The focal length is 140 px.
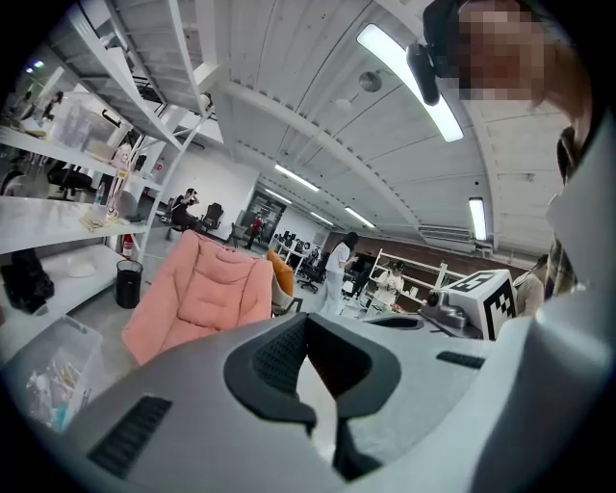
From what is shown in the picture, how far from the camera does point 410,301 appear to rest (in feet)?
10.050

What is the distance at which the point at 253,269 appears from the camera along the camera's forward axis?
950mm

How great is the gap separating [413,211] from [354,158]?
2008 millimetres

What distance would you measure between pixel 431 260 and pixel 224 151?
22.779ft

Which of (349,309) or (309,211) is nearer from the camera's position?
(349,309)

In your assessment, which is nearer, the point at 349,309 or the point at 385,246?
the point at 349,309

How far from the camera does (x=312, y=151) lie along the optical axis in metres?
2.644

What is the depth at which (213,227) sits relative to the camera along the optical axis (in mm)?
3947

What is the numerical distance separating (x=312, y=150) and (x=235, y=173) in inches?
114.79

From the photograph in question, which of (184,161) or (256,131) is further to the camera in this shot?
(184,161)

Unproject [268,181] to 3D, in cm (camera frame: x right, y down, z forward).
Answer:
(-130.7, -216.9, 464.5)

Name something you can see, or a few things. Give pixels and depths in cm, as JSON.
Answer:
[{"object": "pink chair", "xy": [206, 295], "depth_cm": 73.1}]

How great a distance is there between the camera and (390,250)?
170.32 inches

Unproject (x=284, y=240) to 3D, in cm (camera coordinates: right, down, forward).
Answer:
(-71.6, -15.5, 468.6)

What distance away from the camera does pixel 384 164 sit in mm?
2096

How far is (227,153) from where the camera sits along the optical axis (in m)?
3.916

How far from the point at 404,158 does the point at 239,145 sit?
3.814 meters

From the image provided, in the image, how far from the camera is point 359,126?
1601 mm
